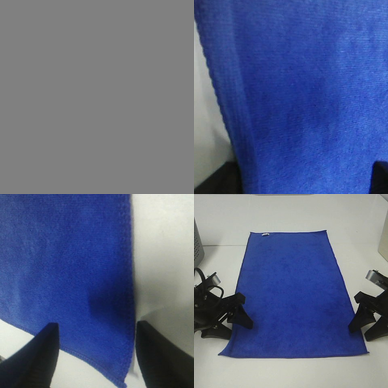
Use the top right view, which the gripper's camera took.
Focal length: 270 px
- What's the left-right separation from the fingertips to the towel seen at (338, 101)? Roughly is fine. Spell it out.
- two centimetres right
- How far forward along the approach axis does the towel seen at (338, 101) sit relative to the gripper's fingertips? Roughly is fine. Spell it out.
- four centimetres
